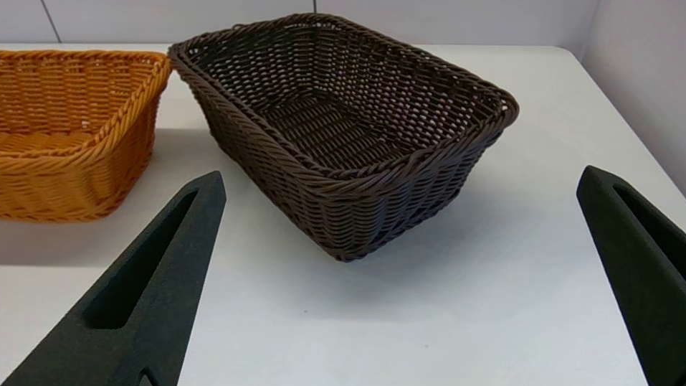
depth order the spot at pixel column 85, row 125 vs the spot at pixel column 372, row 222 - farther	the spot at pixel column 85, row 125
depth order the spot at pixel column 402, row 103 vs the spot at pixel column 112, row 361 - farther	the spot at pixel column 402, row 103
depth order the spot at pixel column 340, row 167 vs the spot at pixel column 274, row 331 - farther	the spot at pixel column 340, row 167
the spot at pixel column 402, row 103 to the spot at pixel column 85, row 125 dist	34.8 centimeters
